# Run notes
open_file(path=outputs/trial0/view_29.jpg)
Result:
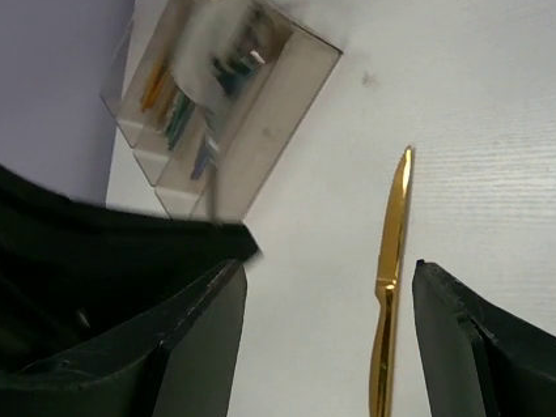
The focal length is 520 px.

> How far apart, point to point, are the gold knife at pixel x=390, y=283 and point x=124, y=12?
68.2 cm
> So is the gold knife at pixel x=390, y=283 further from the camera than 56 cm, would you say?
Nope
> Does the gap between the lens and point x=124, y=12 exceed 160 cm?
Nope
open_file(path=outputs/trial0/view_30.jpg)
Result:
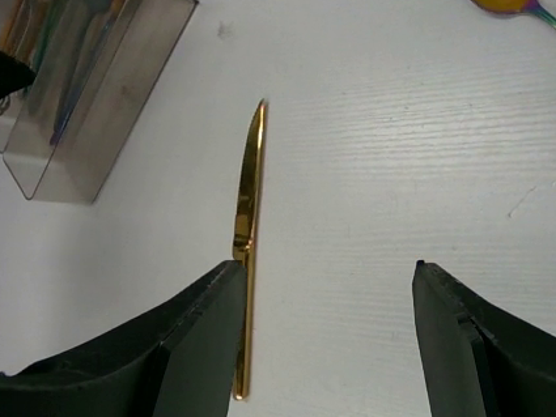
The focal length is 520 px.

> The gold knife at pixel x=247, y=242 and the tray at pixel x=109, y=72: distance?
21.4 cm
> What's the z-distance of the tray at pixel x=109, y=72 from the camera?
47.1 cm
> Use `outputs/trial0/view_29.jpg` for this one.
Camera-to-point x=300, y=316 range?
45.4 cm
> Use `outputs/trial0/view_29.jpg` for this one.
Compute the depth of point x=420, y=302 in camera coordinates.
13.4 cm
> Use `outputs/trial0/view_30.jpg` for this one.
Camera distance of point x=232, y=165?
40.1 cm
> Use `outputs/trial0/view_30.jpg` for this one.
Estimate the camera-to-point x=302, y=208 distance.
35.4 cm
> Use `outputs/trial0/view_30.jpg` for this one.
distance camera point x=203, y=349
10.6 cm
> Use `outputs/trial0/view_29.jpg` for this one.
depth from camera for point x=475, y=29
36.7 cm
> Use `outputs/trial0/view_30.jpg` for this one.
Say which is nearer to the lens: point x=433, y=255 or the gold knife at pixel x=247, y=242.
Point x=433, y=255
